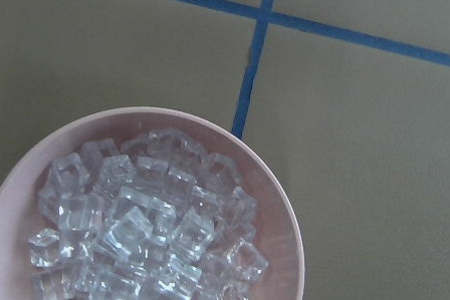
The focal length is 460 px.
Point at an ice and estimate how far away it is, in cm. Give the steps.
Position in the image: (45, 243)
Endpoints: (42, 229), (47, 266)
Apparent size = √((47 - 42)² + (266 - 229)²) = 37 px
True size ≈ 2.6 cm
Depth = focal length · true size / apparent size = 460 · 2.6 / 37 = 32.3 cm
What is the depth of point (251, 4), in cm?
39.2
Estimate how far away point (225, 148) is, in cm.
31.8
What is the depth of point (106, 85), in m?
0.386
